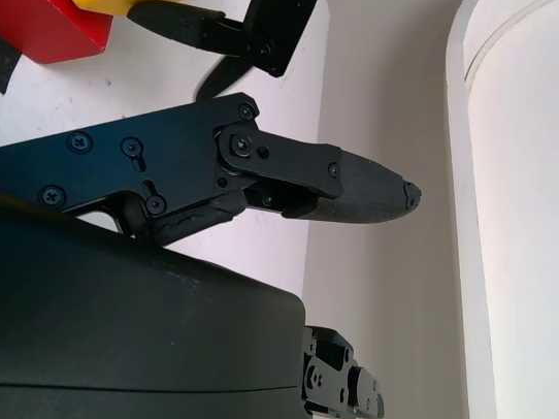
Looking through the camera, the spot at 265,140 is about 0.093 m away.
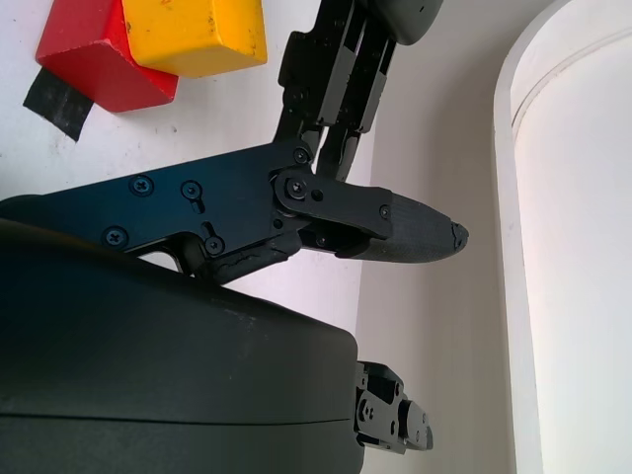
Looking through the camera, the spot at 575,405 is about 0.656 m away.
